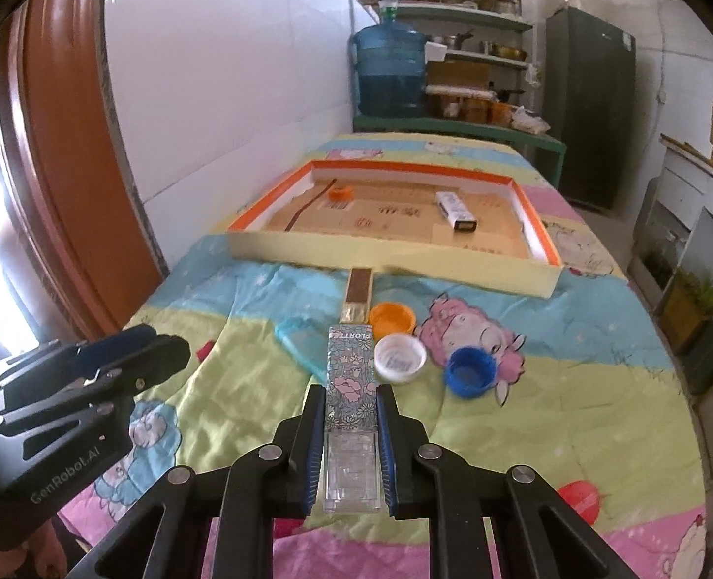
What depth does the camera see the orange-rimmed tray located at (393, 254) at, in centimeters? 23.7 cm
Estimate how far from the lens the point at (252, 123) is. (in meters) 0.410 m
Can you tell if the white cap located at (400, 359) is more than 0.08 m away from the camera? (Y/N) Y
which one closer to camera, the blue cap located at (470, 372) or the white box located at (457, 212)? The blue cap
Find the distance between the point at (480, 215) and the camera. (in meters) 0.328 m
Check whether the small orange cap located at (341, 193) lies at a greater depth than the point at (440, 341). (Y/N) Y
